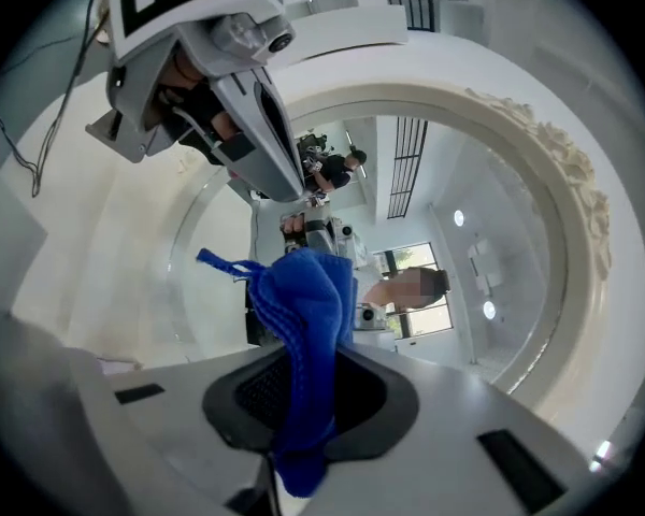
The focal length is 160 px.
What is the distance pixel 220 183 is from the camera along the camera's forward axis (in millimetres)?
283

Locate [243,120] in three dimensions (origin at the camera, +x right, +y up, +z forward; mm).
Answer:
(-39, 69, 62)

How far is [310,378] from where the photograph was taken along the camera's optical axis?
0.07 meters

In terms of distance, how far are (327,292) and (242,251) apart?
2.325 ft

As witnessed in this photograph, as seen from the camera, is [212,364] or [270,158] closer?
[212,364]

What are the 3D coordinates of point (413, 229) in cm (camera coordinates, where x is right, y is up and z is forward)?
(362.1, 112.2, 595.4)

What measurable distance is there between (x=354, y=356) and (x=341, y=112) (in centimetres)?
36.0

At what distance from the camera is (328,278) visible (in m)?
0.10

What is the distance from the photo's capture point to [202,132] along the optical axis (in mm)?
64

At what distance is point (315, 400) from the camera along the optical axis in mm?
69

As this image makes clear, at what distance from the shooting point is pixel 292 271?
9.3 cm

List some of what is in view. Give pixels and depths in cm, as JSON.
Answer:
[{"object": "blue cloth", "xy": [306, 300], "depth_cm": 9.0}]

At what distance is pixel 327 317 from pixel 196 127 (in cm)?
13.1

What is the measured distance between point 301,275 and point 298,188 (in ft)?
0.24

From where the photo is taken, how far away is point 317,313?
8.7cm

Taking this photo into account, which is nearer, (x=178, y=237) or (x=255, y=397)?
(x=255, y=397)

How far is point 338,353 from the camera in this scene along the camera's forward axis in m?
0.08
